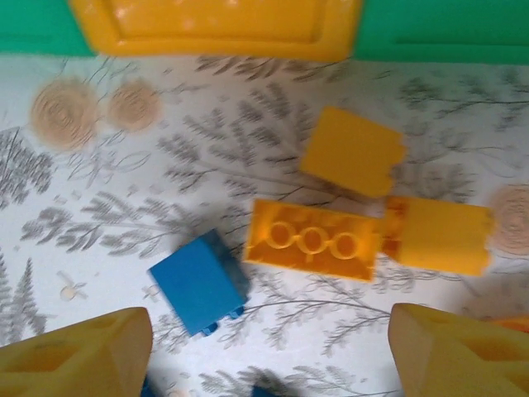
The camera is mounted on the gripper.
pre-approach gripper alignment for the orange bin seen at (216, 28)	left: 0.023 metres; up: 0.080 metres
the blue brick seen at (198, 281) left or right of hand	left
the blue brick seen at (198, 281) offset from fingertips along pointing direction	0.052 metres
